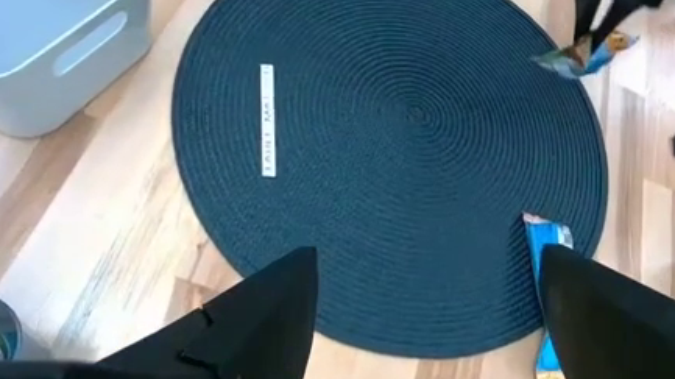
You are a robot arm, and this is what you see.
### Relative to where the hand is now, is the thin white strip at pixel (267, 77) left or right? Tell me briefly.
Looks like left.

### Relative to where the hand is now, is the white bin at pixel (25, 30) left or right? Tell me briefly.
Looks like left.

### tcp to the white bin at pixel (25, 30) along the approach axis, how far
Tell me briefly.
27.8 centimetres along the approach axis.

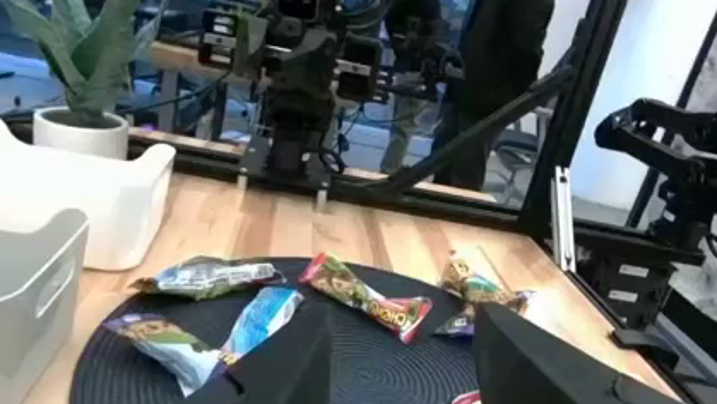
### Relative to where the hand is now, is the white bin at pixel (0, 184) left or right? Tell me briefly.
Looks like left.

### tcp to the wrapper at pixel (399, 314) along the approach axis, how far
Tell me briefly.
31.7 centimetres along the approach axis.

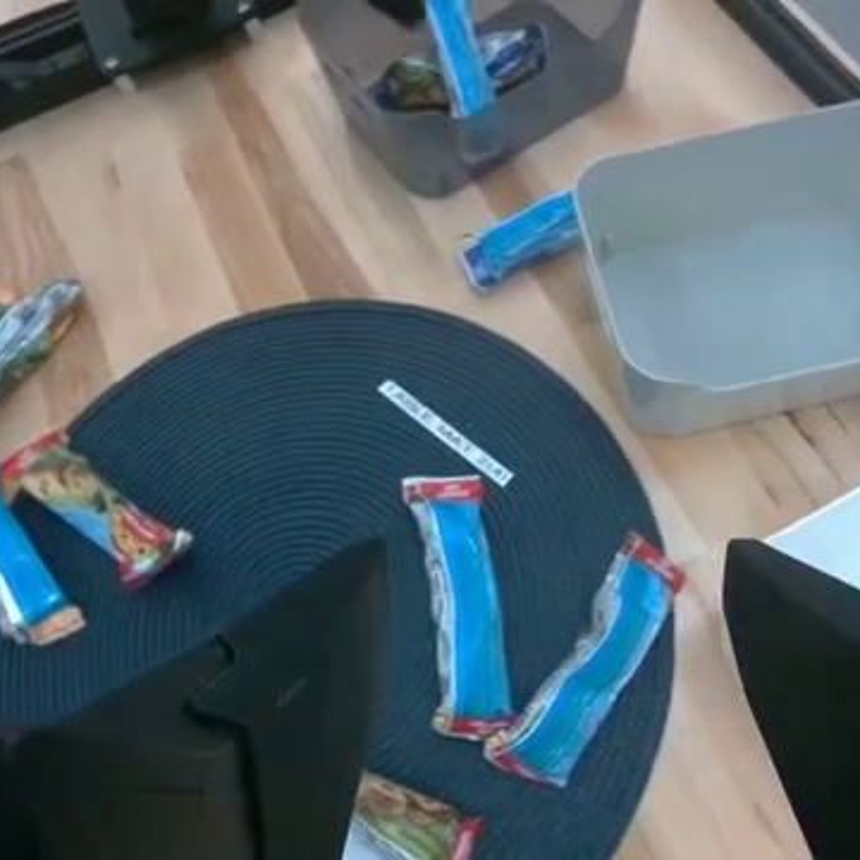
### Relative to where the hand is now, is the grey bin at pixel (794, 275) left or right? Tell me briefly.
Looks like right.

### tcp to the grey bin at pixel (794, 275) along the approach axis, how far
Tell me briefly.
36.4 centimetres along the approach axis.

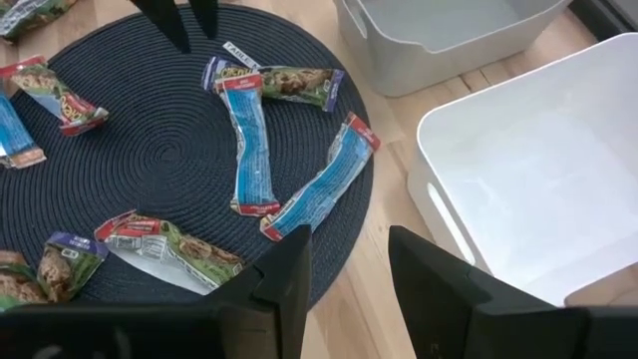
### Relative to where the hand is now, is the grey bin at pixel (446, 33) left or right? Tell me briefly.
Looks like right.

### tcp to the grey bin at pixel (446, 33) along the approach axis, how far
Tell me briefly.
27.0 centimetres along the approach axis.

